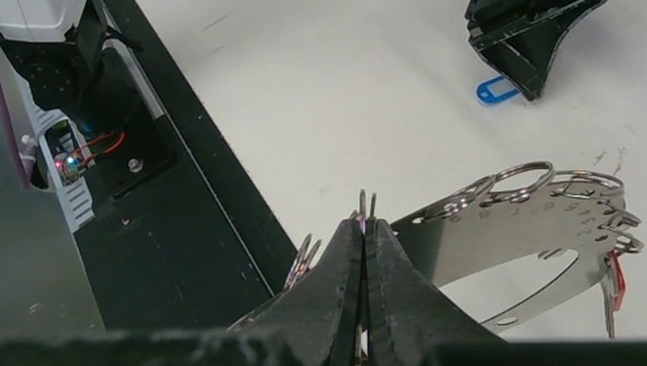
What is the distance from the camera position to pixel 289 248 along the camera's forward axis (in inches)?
18.53

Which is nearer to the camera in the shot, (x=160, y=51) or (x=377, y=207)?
(x=377, y=207)

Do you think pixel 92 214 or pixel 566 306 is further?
pixel 92 214

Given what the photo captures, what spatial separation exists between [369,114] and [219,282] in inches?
7.61

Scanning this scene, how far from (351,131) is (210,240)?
15.4 cm

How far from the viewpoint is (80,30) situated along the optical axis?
1.624ft

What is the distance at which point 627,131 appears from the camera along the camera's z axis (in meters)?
0.425

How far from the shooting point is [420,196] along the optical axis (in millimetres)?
454

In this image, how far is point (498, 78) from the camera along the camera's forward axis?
1.580ft

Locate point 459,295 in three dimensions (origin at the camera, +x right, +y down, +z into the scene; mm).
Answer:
(99, 81, 405)

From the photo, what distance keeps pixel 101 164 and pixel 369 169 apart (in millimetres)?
271

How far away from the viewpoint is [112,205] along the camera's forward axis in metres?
0.547

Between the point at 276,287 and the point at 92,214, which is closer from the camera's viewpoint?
the point at 276,287

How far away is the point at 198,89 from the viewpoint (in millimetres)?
590

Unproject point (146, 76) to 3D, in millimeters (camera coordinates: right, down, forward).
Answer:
(-191, -116, 629)

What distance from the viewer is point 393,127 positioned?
494 mm

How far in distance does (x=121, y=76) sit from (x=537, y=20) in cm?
43.8
